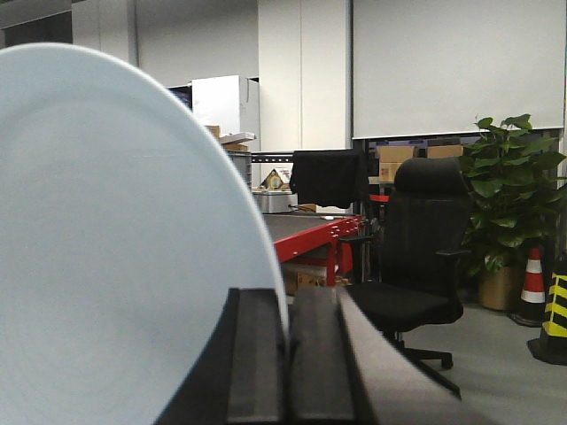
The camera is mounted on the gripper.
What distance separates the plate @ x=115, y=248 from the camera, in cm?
15.5 cm
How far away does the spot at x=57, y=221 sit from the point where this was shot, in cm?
16.2 cm
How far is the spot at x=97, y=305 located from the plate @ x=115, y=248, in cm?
2.3 cm
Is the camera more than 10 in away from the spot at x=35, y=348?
no
